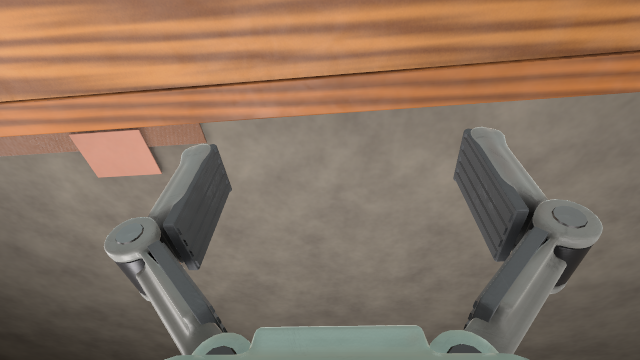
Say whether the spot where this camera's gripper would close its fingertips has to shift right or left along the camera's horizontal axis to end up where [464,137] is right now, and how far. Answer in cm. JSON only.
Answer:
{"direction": "right", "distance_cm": 4.7}

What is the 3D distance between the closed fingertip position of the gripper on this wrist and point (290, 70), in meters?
0.280

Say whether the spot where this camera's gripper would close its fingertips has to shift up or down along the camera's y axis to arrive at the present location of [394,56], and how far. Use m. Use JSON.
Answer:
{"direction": "up", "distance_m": 0.132}

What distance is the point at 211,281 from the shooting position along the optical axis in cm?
220.8

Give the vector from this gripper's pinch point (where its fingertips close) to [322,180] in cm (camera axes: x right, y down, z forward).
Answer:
(0.5, 1.1, 146.1)

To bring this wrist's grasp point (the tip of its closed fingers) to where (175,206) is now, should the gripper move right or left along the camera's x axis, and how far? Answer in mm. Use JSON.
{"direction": "left", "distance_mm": 54}

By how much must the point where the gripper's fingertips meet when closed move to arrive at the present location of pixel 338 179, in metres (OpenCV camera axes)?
(0.083, 0.006, 1.454)

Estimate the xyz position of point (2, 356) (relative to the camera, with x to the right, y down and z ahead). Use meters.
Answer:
(-3.094, 1.720, 3.178)

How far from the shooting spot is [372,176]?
1.571 meters

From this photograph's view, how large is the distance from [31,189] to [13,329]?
1979 mm

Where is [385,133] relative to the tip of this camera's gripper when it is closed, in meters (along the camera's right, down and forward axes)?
(0.276, -0.193, 1.277)

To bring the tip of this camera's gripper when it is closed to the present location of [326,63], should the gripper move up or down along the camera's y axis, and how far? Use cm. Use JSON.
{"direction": "up", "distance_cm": 12.7}

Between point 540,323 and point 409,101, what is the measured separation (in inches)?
110.63

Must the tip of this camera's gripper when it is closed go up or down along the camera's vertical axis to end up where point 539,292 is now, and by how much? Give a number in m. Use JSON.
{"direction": "down", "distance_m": 0.036}

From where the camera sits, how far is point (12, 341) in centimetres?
294.2

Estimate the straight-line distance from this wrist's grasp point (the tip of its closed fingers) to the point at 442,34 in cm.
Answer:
29.3

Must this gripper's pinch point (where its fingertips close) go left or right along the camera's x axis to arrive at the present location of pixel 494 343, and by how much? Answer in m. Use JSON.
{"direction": "right", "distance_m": 0.031}

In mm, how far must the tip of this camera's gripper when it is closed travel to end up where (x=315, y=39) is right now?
270

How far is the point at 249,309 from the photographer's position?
95.96 inches

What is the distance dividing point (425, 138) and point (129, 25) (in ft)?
4.128
